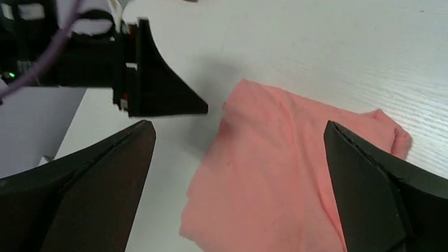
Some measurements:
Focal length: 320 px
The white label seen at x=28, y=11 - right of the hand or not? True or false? False
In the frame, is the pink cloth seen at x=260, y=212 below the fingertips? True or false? True
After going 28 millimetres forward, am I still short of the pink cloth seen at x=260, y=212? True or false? True
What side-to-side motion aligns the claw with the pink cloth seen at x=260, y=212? Right 16 millimetres
